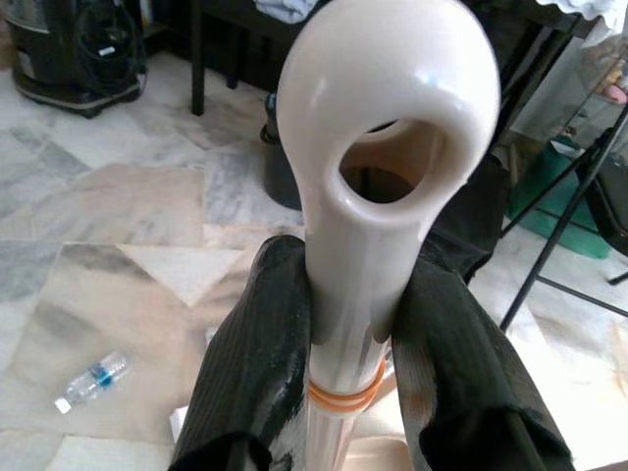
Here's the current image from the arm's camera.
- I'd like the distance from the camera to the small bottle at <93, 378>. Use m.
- Approx. 0.710 m
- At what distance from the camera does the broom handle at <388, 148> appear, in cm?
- Approx. 6.8 cm
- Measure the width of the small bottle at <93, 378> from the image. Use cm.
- Approx. 4.4 cm
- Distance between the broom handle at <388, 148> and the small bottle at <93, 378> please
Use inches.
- Approx. 31.9 in
